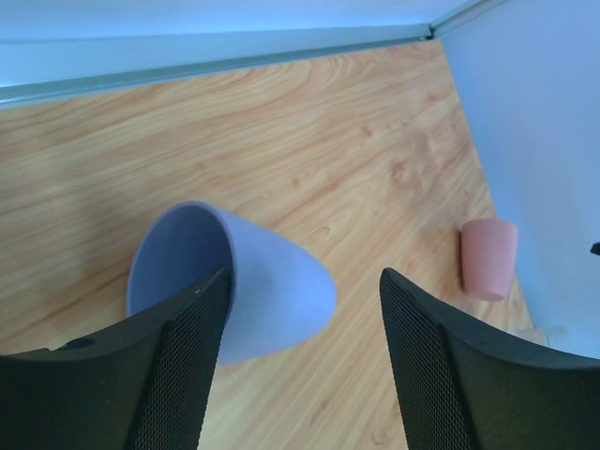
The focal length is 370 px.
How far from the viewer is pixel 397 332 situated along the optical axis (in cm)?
12.3

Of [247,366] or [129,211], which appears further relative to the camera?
[247,366]

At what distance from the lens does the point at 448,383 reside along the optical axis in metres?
0.08

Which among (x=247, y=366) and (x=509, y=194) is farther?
(x=509, y=194)

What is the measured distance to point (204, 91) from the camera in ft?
0.82

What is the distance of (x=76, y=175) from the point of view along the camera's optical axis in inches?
7.18

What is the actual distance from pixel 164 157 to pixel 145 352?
0.557ft

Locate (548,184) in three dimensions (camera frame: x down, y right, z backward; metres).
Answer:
(-0.088, 0.493, -0.735)

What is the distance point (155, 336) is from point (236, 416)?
0.565 ft

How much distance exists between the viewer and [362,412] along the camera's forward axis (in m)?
0.32

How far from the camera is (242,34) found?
0.975 feet

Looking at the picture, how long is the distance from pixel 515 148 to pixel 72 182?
792 mm

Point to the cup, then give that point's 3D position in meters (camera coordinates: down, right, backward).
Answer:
(258,291), at (0.028, -0.021, -0.161)

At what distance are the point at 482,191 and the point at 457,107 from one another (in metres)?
0.17

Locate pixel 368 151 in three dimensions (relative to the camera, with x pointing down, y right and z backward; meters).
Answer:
(-0.085, 0.070, -0.407)

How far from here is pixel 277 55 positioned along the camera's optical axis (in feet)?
1.07

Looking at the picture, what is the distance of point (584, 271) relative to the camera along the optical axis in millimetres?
770

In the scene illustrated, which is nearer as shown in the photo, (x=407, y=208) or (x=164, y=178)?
(x=164, y=178)
